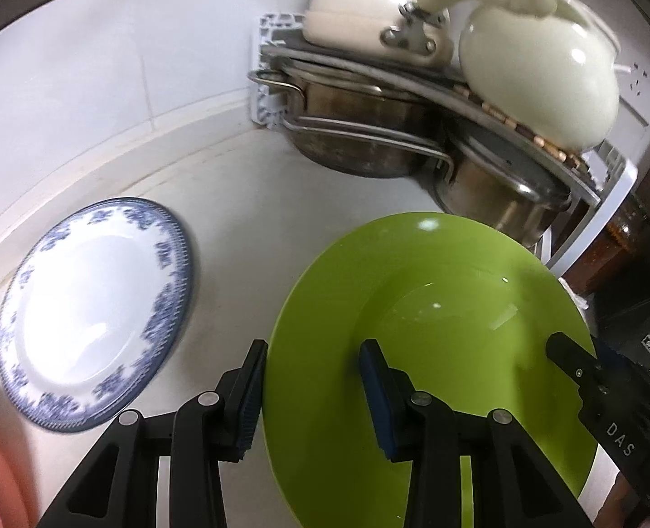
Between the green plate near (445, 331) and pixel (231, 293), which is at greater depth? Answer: pixel (231, 293)
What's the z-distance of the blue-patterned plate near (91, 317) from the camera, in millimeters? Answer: 152 mm
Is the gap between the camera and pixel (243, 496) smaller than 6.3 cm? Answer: no
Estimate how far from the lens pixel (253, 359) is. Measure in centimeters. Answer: 9.7 cm
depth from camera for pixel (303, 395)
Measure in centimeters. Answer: 10.0 cm
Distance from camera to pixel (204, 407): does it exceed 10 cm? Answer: no
